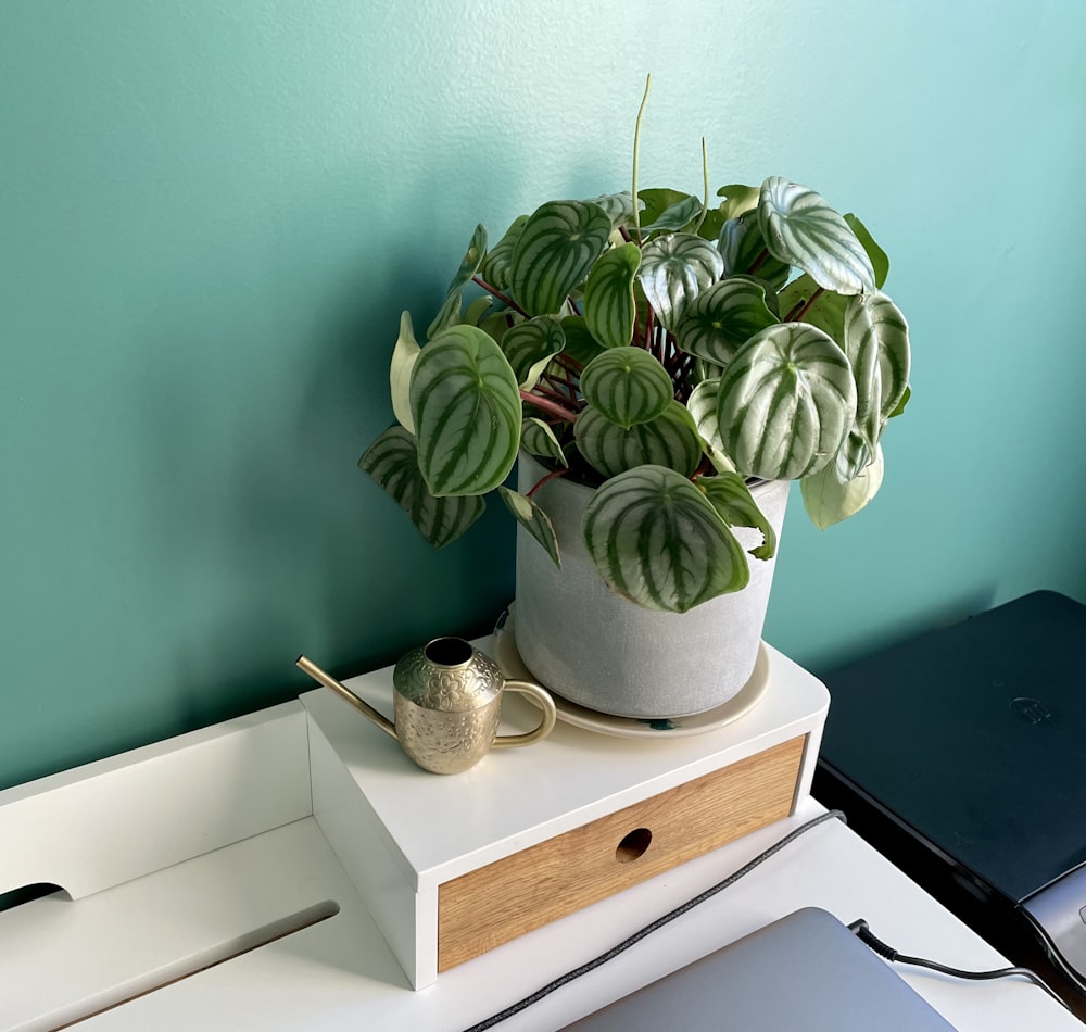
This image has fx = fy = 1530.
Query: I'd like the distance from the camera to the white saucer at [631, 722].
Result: Around 104.0 cm.
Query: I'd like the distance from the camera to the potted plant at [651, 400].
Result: Around 89.3 cm.
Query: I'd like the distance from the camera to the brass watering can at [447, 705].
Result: Around 97.2 cm.
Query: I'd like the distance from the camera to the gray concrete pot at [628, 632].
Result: Around 99.1 cm.
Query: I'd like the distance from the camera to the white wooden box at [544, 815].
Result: Around 98.4 cm.
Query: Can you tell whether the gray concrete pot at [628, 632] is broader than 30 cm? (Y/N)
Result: N
